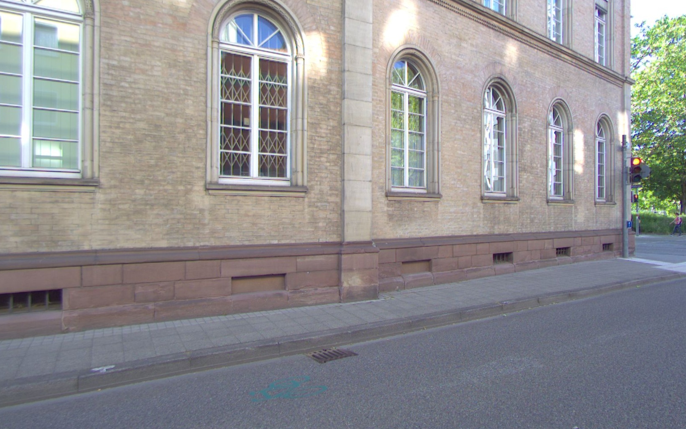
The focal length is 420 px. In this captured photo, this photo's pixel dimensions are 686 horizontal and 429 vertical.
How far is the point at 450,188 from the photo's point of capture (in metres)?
9.03

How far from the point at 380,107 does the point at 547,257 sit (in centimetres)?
672

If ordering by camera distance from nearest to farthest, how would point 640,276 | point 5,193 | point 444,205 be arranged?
point 5,193 → point 444,205 → point 640,276

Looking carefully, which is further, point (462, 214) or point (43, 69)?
point (462, 214)

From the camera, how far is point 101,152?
5.34 meters

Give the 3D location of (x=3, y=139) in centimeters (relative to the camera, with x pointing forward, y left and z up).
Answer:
(544, 443, 94)

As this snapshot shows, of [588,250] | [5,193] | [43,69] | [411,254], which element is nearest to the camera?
[5,193]

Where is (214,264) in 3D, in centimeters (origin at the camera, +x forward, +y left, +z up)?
(595, 182, -67)

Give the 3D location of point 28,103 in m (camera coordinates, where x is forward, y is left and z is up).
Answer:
(5.16, 3.91, 1.32)

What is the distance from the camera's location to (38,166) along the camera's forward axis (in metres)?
5.22

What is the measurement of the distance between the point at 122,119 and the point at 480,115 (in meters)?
7.71

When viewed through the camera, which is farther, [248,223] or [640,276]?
[640,276]

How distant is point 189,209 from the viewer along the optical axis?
5.88m

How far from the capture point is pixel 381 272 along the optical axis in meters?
7.70

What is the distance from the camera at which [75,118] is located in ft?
17.6

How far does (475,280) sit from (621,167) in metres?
8.88

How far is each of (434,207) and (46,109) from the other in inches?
268

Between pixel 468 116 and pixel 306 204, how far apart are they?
479 centimetres

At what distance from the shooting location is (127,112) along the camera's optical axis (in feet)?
17.9

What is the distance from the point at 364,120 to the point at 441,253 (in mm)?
3320

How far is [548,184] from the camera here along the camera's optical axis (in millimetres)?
12073

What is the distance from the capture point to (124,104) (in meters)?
5.43
